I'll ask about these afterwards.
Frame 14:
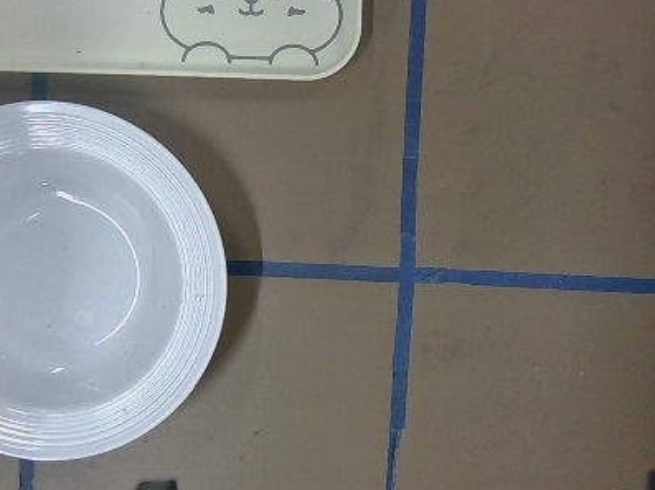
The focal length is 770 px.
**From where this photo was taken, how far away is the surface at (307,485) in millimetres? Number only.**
516

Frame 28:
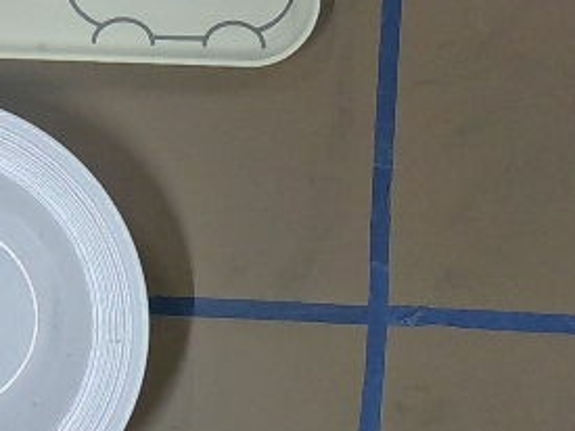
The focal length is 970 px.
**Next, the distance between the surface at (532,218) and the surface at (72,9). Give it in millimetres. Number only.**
257

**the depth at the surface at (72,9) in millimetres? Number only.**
498

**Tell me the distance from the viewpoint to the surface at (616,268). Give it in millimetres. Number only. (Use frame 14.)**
496

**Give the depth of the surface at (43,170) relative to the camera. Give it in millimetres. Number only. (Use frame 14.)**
488

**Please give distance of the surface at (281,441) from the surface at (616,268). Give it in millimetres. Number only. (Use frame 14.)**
248

